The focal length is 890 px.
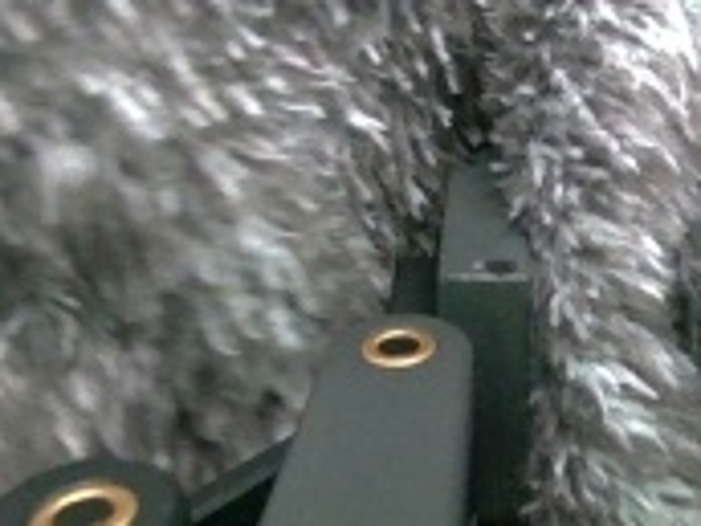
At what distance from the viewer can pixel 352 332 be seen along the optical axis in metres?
0.079

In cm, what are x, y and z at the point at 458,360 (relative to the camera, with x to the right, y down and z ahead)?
(0.9, 0.8, 7.4)

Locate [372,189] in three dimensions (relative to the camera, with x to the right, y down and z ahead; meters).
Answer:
(0.003, -0.009, 0.106)

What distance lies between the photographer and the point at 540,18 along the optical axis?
3.85 inches

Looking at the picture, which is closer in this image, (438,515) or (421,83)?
(438,515)

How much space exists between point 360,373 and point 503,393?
0.018m

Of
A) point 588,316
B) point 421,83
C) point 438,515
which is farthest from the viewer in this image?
point 421,83

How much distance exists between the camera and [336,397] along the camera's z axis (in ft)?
0.232

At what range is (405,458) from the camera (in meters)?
0.064

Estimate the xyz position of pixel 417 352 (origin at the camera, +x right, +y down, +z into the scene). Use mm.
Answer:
(6, 8, 78)

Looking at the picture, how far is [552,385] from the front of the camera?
8.3 centimetres

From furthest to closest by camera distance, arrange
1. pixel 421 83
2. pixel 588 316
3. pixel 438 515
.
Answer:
1. pixel 421 83
2. pixel 588 316
3. pixel 438 515

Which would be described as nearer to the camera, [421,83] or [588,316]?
[588,316]

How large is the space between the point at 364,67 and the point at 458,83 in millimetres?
12

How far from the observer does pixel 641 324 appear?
8.1cm

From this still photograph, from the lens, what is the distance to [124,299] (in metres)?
0.101

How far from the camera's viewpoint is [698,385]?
0.079 metres

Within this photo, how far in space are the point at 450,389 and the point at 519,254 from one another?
0.022 metres

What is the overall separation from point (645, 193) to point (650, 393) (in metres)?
0.021

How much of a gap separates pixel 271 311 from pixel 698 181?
0.159 feet

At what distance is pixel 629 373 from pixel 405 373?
0.070 feet

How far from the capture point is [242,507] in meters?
0.075
